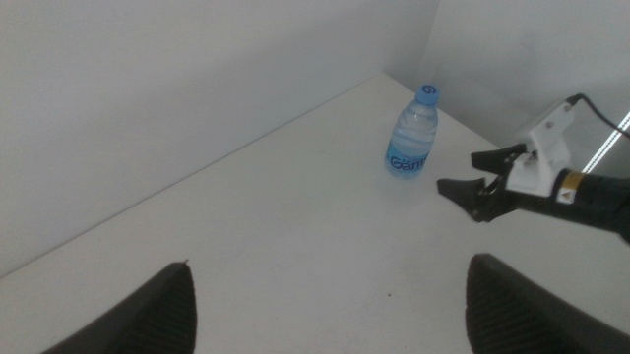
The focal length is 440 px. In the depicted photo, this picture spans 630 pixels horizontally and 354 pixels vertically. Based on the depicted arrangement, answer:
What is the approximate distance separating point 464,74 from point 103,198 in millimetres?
757

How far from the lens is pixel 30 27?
1.359 feet

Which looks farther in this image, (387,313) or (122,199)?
(122,199)

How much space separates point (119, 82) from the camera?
1.703 ft

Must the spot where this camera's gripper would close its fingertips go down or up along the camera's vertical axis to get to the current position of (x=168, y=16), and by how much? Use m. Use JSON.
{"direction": "up", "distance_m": 0.215}

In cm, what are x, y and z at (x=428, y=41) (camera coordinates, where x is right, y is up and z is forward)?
(24.4, 31.0, 100.4)

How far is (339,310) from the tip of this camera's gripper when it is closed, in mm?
484

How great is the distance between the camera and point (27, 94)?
45.3 cm

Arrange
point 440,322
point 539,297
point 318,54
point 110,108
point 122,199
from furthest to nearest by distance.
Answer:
point 318,54, point 122,199, point 440,322, point 110,108, point 539,297

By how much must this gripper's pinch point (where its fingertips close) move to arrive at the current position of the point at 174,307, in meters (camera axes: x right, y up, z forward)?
(-0.037, -0.001, -0.016)

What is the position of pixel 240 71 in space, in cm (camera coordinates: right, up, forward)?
(-11.4, 15.7, 64.4)

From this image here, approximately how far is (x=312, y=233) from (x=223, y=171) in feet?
0.607

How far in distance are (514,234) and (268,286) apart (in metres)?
0.380

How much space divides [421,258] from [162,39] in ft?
1.467

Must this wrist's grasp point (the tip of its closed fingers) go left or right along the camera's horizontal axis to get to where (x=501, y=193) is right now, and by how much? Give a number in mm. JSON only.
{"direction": "right", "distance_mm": 207}

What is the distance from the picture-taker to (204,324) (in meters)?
0.557

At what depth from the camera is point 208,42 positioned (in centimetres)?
57.3

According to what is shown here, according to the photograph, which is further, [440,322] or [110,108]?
[440,322]

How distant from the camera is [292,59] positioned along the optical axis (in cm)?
71.1

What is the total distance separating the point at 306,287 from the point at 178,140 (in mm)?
278

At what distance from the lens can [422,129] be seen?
2.136 ft

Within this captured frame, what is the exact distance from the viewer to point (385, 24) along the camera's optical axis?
838 millimetres

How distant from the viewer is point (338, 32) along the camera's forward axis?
0.751 meters

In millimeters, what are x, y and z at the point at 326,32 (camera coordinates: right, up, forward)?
(11, 240, 730)

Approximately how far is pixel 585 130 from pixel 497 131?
0.180 meters

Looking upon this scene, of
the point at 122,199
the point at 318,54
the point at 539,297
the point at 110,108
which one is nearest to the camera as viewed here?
the point at 539,297

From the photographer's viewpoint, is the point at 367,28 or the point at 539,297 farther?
the point at 367,28
